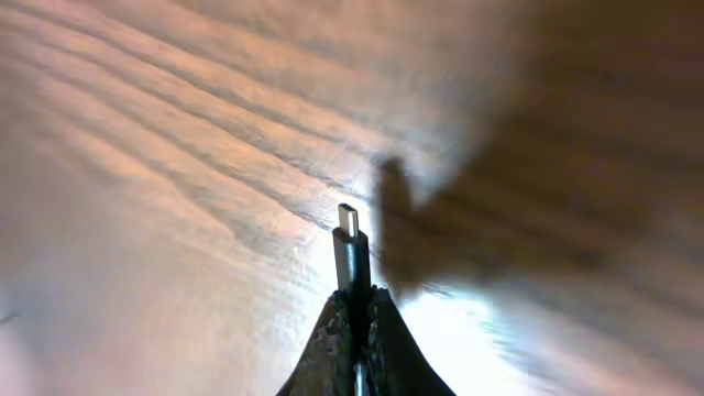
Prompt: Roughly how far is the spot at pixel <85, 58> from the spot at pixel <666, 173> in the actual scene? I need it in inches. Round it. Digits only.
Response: 7

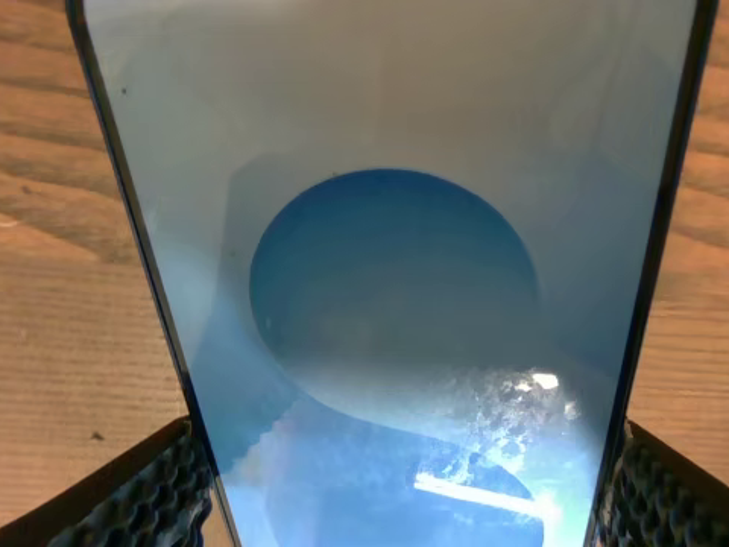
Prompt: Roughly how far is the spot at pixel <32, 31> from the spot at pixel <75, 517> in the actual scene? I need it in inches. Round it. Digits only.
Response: 5

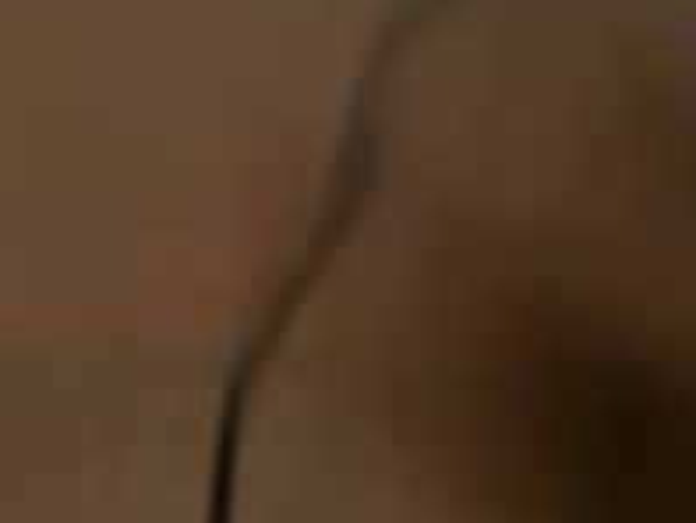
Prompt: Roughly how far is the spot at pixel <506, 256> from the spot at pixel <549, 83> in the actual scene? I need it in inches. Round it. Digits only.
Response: 3

